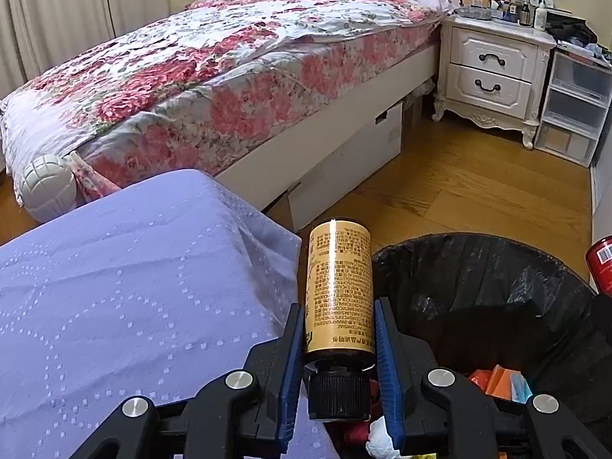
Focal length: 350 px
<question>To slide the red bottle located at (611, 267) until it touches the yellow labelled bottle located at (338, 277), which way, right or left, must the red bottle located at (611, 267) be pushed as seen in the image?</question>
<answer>Left.</answer>
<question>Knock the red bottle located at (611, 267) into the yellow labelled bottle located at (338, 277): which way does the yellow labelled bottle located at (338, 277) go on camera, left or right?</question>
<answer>Left.</answer>
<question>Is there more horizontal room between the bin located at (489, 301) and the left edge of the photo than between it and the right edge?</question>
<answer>Yes.</answer>
